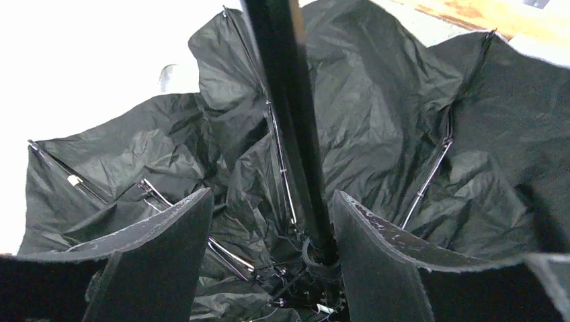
whats the distance gripper tips -> the shaft located at x=289, y=100
Answer in centimeters. Estimated at 8.6 cm.
